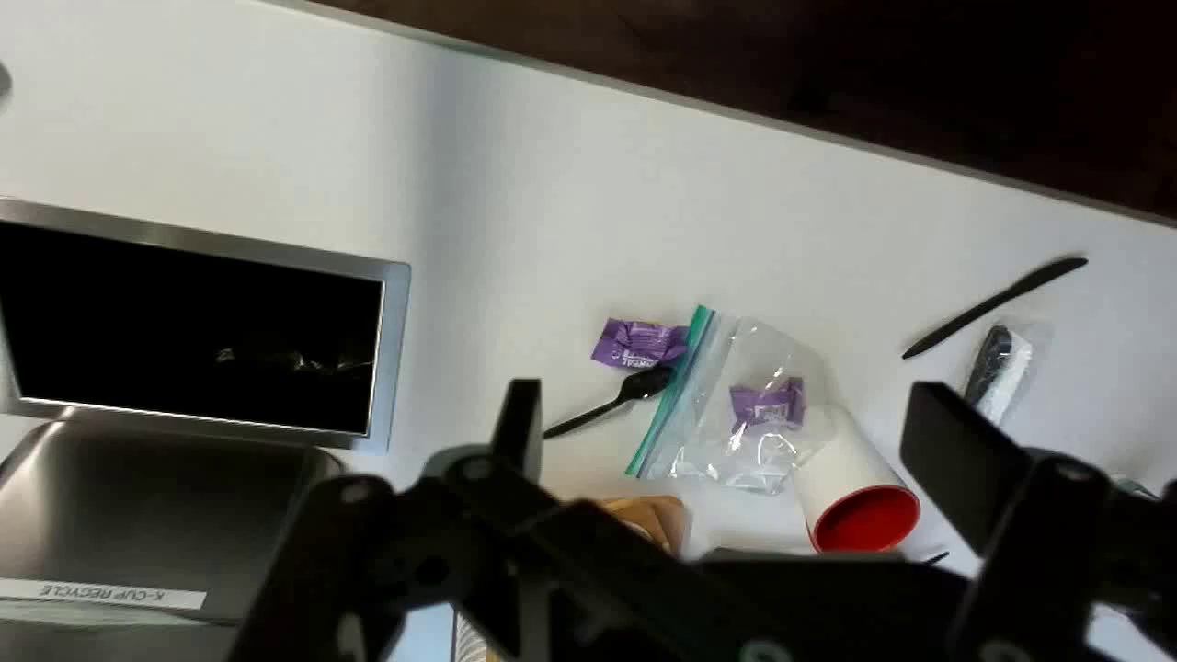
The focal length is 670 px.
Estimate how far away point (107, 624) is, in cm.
44.3
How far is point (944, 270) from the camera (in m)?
0.542
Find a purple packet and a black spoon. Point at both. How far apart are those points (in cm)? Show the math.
Purple packet: pixel (635, 346), depth ≈ 53.7 cm
Black spoon: pixel (644, 382), depth ≈ 56.1 cm
Offset across the image ≈ 3.2 cm
Depth offset = 56.1 - 53.7 = 2.4 cm
Total distance = √(offset across the image² + depth offset²) = √(3.2² + 2.4²) = 4.0 cm
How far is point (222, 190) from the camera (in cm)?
45.0
